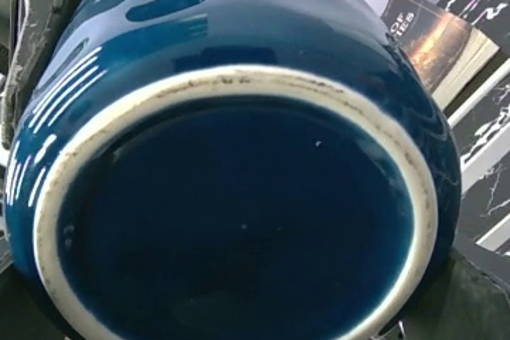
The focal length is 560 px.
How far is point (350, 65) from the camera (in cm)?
8.8
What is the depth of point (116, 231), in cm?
9.6
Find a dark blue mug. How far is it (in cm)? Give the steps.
Pixel: (233, 179)
Opposite edges: (45, 308), (387, 32)
Span in pixels = sqrt((387 - 45)**2 + (308 - 32)**2) = 439 px
Physical span ~ 8.0 cm
Depth = focal length * physical span / span in pixels = 560 * 8.0 / 439 = 10.2 cm
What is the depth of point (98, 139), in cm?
8.5
